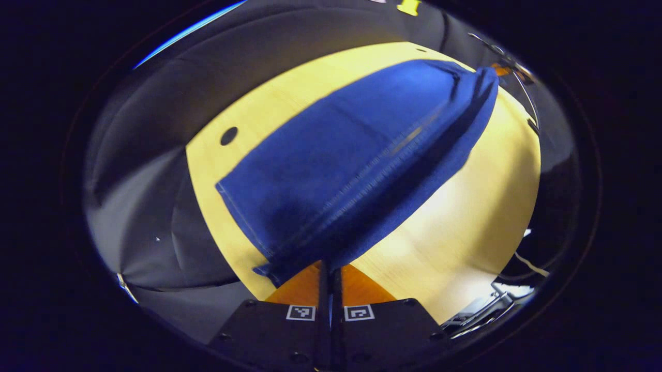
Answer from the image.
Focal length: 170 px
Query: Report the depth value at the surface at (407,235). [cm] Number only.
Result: 18.9
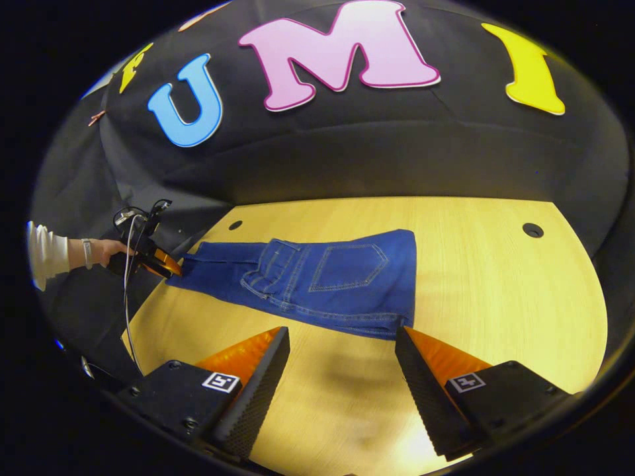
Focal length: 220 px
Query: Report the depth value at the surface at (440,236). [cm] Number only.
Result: 36.3
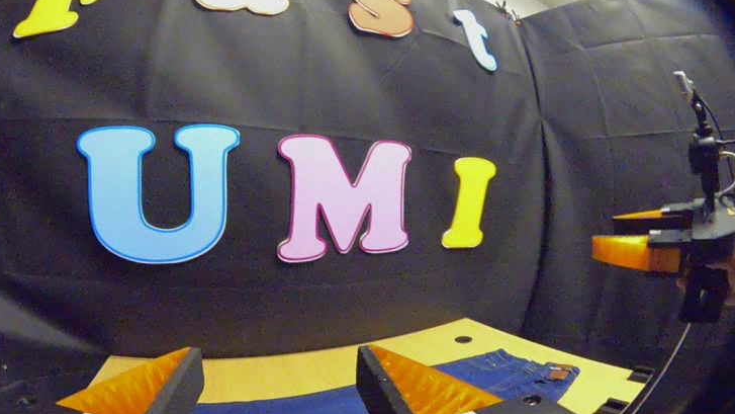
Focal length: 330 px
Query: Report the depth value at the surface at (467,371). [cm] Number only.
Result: 64.7
